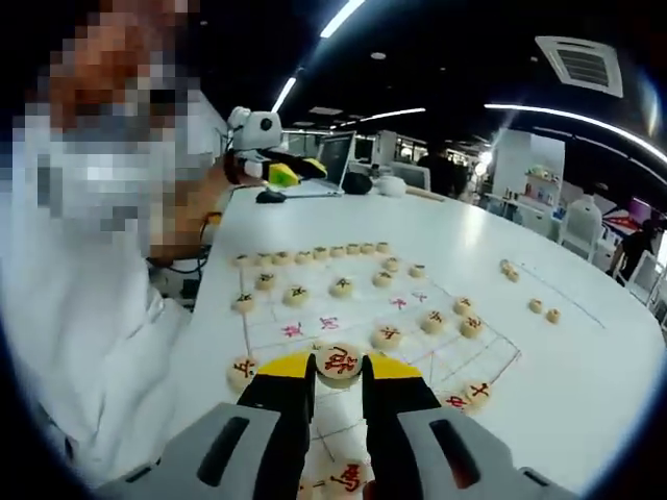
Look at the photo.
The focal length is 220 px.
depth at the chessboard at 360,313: 23 centimetres.
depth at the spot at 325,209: 63 centimetres.
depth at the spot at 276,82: 345 centimetres.
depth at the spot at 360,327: 21 centimetres.
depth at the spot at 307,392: 7 centimetres.
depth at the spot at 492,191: 396 centimetres.
